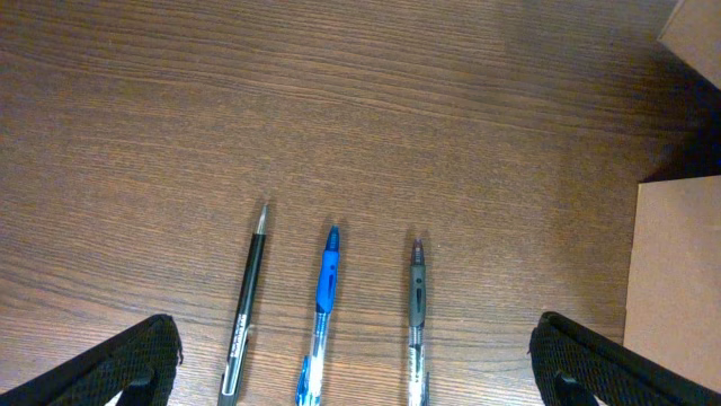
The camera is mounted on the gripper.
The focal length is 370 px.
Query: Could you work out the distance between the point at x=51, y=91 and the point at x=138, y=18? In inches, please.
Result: Approximately 3.2 in.
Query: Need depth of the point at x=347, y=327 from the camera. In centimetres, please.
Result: Around 25.0 cm.
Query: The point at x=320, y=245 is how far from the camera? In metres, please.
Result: 0.253 m.
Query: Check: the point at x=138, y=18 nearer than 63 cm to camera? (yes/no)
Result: yes
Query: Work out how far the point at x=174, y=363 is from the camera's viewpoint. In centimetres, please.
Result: Its depth is about 9.3 cm.
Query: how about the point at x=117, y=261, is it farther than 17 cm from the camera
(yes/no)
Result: yes
